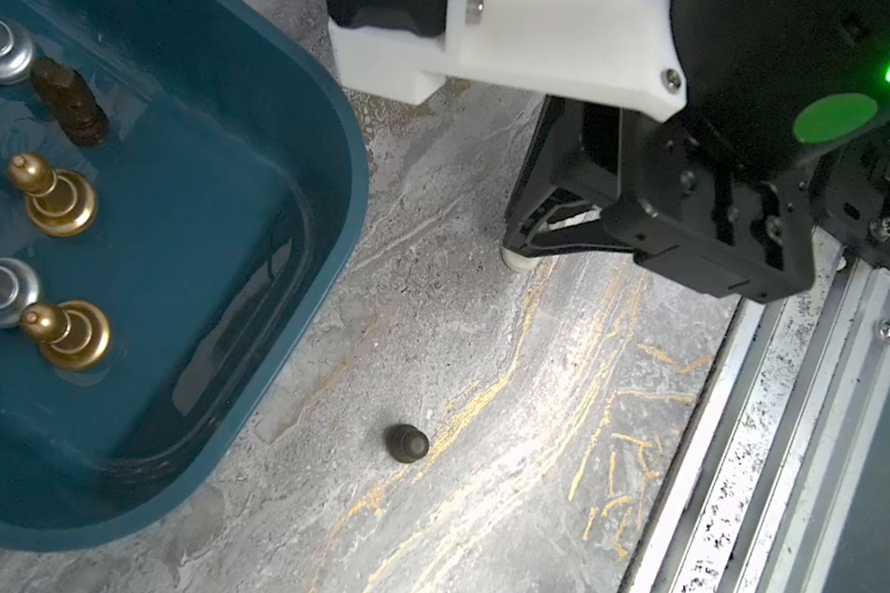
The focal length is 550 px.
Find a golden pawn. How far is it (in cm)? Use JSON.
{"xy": [58, 191], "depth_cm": 20.3}
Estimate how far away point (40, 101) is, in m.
0.219
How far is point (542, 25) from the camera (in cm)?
12.8
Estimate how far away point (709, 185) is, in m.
0.145
